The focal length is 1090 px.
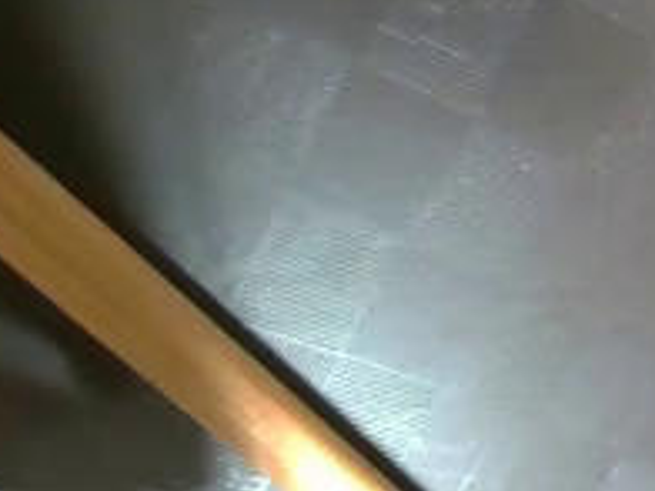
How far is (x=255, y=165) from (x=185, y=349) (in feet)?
0.057

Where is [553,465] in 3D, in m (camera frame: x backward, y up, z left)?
(-0.117, -0.024, -0.024)

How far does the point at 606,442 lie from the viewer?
4.62 inches

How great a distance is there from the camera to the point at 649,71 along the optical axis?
3.94 inches

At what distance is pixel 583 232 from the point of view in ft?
0.344

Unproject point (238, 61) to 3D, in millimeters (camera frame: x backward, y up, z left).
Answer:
(-88, 14, 7)

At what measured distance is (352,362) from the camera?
0.103 metres

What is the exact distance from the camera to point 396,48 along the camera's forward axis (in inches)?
3.61

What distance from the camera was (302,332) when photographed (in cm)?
10.0

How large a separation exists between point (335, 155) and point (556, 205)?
23 millimetres

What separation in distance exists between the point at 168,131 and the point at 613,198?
4.3 cm

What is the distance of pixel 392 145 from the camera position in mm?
95

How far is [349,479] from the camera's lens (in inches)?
4.21

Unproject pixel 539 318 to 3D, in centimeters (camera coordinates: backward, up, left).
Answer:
(-10.8, -0.7, -2.1)

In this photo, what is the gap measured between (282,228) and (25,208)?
2.2cm

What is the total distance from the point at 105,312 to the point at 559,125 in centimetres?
4.4

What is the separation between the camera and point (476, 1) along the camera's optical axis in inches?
3.64
